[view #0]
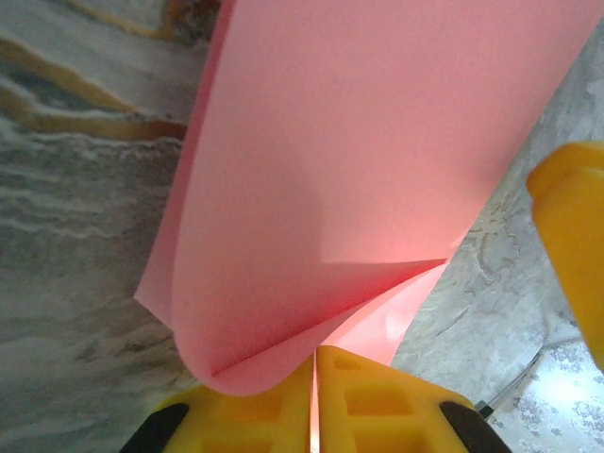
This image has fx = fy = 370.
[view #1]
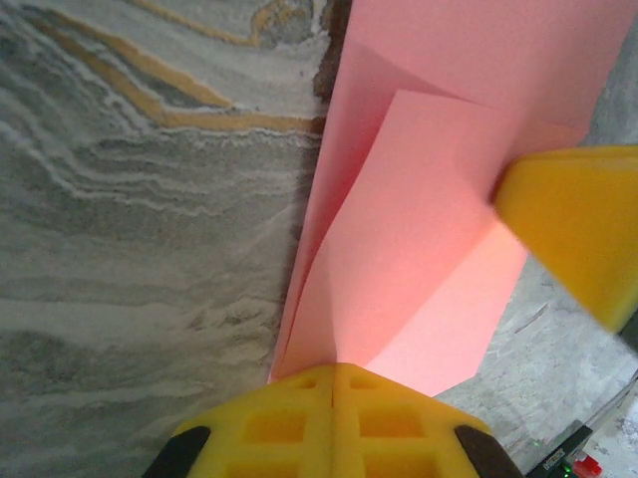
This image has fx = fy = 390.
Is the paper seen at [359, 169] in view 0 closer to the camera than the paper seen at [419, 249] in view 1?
Yes
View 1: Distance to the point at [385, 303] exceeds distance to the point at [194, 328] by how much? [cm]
2.7 centimetres
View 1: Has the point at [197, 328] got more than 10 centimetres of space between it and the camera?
No
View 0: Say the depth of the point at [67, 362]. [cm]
5.0 centimetres
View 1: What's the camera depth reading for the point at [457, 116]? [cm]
7.8 centimetres
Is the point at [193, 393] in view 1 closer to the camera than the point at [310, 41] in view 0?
No
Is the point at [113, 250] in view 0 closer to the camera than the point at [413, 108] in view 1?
Yes
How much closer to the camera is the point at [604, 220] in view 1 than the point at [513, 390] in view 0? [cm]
51.3 centimetres
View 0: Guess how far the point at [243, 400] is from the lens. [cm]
6.4 centimetres
